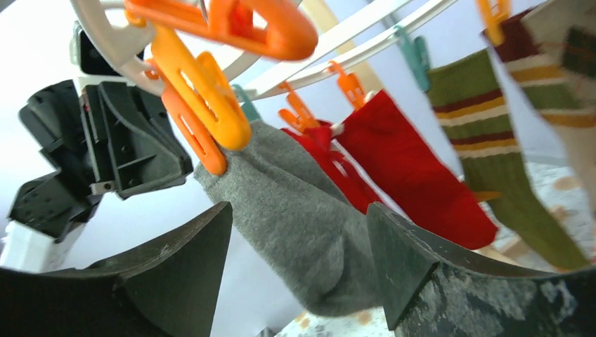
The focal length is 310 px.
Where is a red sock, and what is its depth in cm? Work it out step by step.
Pixel: (379, 138)
Edges: (395, 200), (440, 161)
Apparent size = sqrt((440 - 395)**2 + (200 - 161)**2) = 60 px
True size ~ 6.7 cm
Distance from the camera = focal length * true size / apparent size = 310 * 6.7 / 60 = 34.6 cm
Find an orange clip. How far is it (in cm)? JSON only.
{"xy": [348, 82], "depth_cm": 35.5}
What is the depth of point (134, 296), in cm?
6.4
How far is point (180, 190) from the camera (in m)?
0.72
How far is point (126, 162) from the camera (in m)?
0.26
